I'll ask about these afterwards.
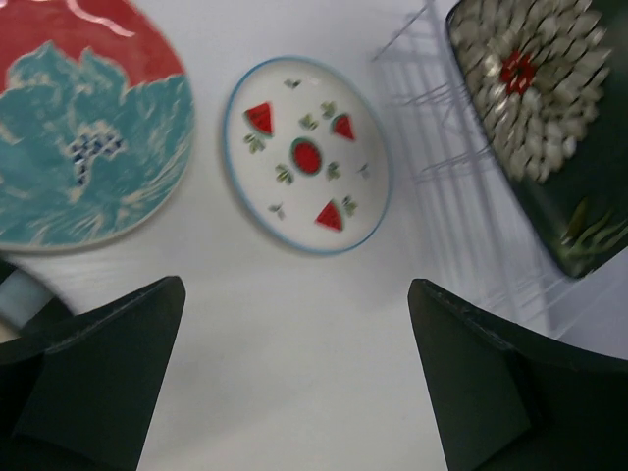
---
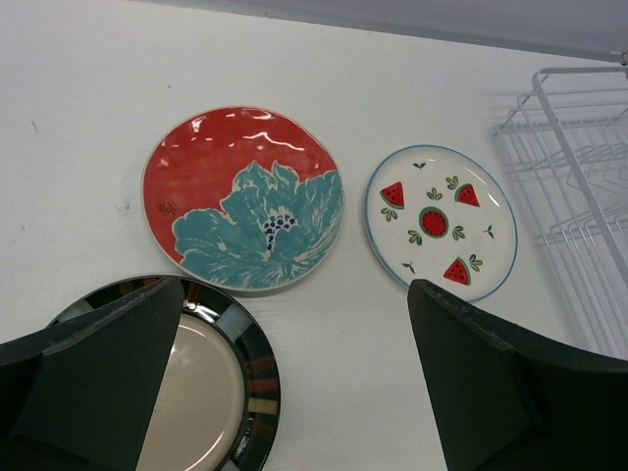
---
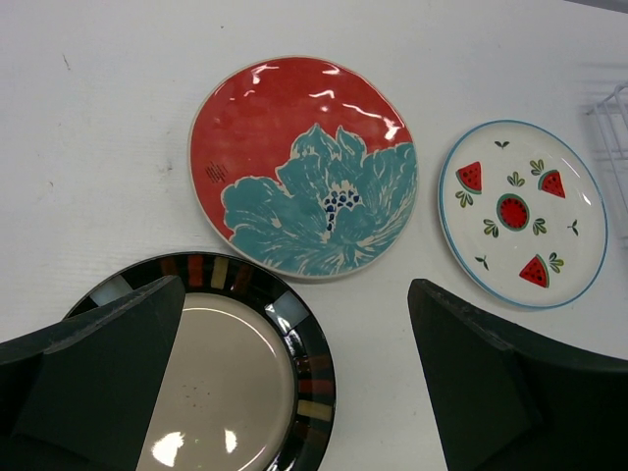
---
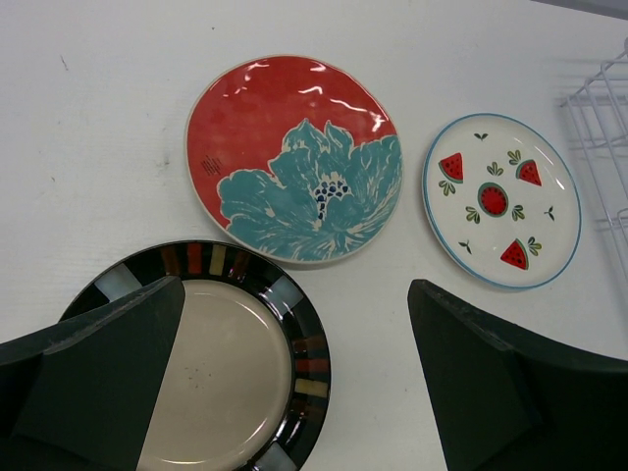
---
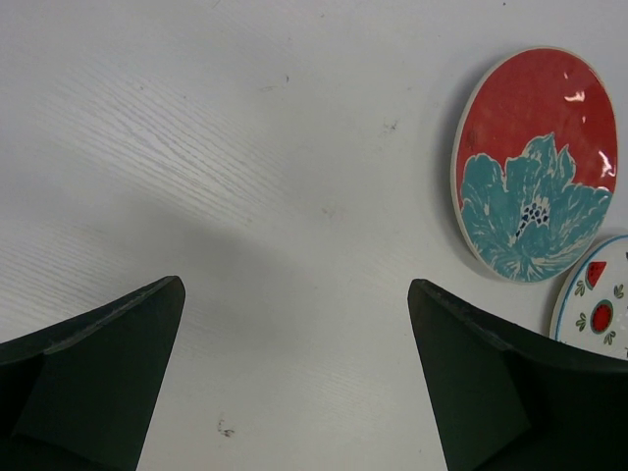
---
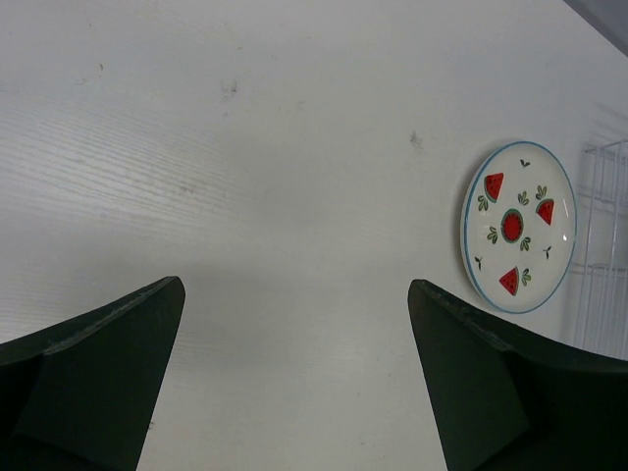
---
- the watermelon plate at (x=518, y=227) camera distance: 46.4 cm.
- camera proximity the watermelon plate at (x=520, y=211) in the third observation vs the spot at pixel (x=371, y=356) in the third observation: The spot at pixel (x=371, y=356) in the third observation.
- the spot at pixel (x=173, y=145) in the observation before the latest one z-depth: 25.0 cm.
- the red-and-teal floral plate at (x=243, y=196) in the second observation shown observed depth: 42.4 cm.
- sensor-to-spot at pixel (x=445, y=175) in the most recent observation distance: 41.3 cm.
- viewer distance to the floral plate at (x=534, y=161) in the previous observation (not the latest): 36.4 cm.
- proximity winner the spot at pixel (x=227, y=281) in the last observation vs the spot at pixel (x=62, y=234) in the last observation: The spot at pixel (x=62, y=234) in the last observation.
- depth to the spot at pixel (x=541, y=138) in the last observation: 48.2 cm.
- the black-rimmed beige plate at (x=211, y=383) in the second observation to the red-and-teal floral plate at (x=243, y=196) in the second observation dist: 19.5 cm.
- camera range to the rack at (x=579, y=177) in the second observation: 42.1 cm.
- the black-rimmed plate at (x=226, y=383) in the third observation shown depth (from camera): 31.2 cm.
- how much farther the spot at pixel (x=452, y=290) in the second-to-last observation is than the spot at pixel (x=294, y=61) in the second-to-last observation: 8.4 cm.
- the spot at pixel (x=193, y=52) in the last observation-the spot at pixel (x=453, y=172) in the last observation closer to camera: The spot at pixel (x=193, y=52) in the last observation.
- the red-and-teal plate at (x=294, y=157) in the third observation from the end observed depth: 38.2 cm.
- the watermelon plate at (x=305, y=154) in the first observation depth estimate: 39.8 cm.
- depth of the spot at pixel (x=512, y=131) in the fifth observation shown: 34.9 cm.
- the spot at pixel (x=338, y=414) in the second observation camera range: 38.1 cm.
